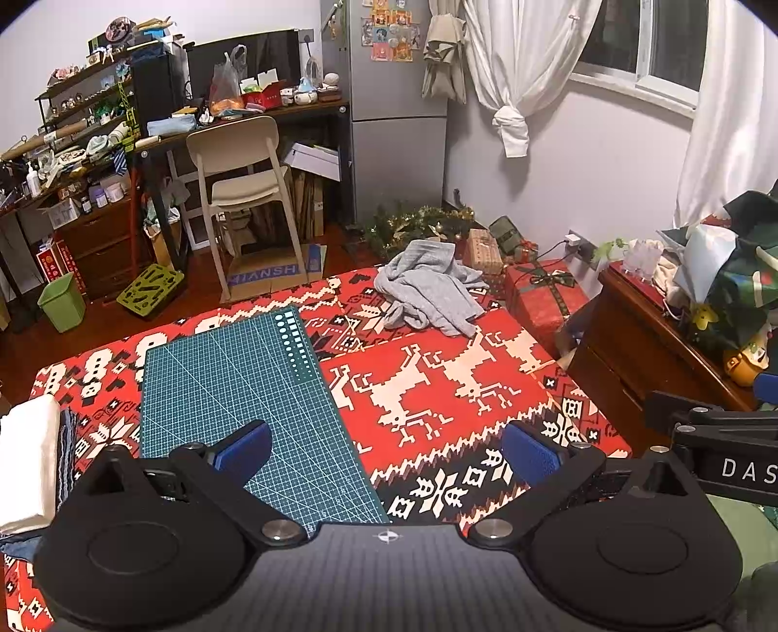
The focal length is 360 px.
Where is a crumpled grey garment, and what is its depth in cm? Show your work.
Pixel: (430, 292)
Edges: (374, 279), (469, 291)
Apparent size = sqrt((469 - 374)**2 + (291 - 279)**2) = 96 px
True size ~ 16.7 cm
Distance = focal length * true size / apparent size = 360 * 16.7 / 96 = 62.6 cm
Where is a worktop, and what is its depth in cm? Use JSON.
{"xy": [438, 389], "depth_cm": 49.7}
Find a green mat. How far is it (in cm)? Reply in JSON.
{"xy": [233, 374], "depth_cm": 51.9}
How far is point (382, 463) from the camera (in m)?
0.416
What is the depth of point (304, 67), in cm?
155.4
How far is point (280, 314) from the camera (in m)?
0.623
